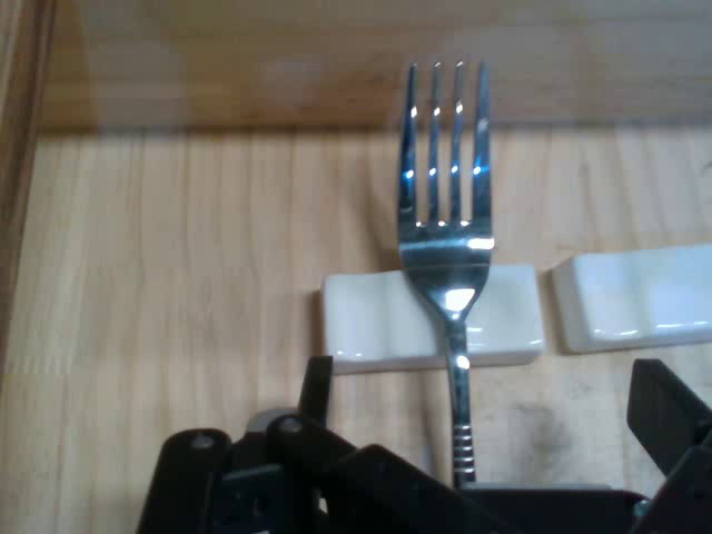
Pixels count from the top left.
* **camera-to-pixel (157, 308) distance:** 0.241 meters
* **Euclidean pixel (606, 329)–pixel (263, 391):** 0.119 meters
* **pixel (148, 206) distance to camera:** 0.255 meters
